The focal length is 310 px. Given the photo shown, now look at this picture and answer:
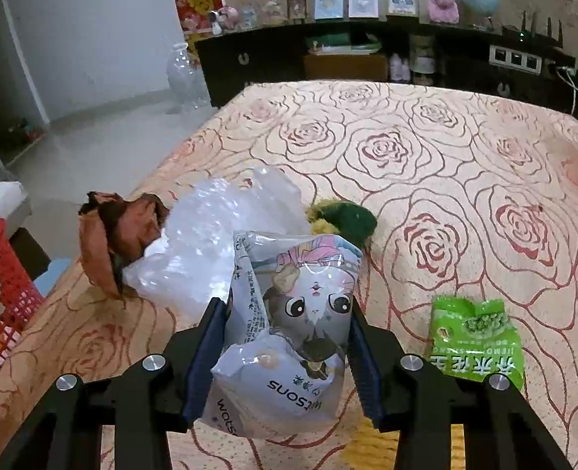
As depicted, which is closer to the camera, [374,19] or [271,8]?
[374,19]

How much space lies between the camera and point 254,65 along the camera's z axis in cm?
122.3

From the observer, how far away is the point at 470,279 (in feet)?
0.598

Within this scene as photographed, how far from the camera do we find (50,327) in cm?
19.7

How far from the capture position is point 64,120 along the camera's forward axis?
8.270 feet

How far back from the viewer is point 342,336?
9.5 cm

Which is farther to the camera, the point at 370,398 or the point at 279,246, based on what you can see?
the point at 279,246

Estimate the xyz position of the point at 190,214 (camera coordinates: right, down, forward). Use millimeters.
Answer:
(-53, -11, 160)

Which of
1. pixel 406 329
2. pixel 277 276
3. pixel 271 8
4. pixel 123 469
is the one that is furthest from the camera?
pixel 271 8

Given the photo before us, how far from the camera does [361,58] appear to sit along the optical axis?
1.110m

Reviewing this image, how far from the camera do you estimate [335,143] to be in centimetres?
33.3

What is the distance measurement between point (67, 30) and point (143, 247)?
2.991 meters

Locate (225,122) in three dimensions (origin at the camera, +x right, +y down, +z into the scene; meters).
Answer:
(-0.095, -0.169, 0.430)

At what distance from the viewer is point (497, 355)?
11.9cm

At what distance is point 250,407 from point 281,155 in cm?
28.1

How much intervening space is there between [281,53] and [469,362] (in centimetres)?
133.6

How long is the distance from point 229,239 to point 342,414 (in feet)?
0.363

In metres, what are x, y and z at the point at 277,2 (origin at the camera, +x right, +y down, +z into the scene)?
(-0.045, -1.026, 1.067)

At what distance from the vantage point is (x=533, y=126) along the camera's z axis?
1.069 ft

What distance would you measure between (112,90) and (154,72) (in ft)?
1.848

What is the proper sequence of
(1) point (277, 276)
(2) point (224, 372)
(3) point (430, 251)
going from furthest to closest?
(3) point (430, 251) > (1) point (277, 276) > (2) point (224, 372)

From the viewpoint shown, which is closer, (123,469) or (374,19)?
(123,469)

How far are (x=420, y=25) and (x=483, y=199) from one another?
3.454ft
